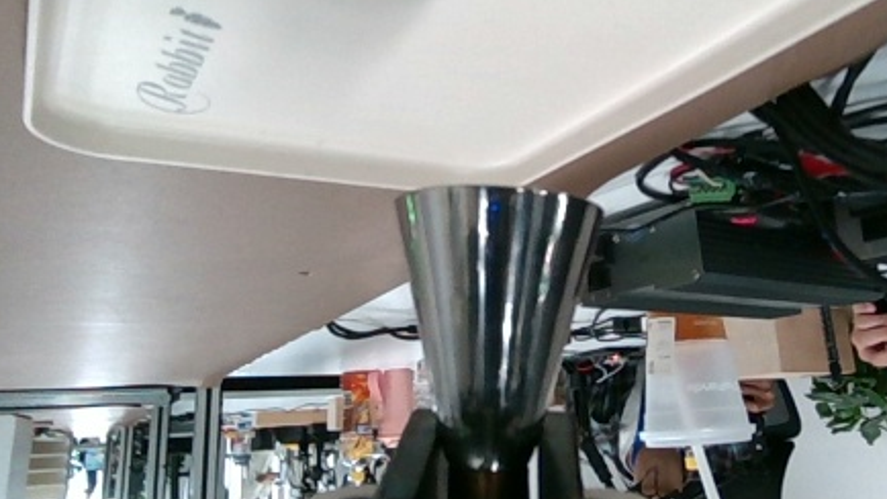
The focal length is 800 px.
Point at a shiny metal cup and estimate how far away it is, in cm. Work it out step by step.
Position in the image: (499, 254)
Endpoints: (499, 189), (499, 469)
Size in the image = 469 - 189 = 280 px
True size ~ 4.9 cm
Depth = focal length * true size / size in the image = 800 * 4.9 / 280 = 14.0 cm
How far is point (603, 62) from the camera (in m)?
0.30
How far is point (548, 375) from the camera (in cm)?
14.4
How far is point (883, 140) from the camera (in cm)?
39.1
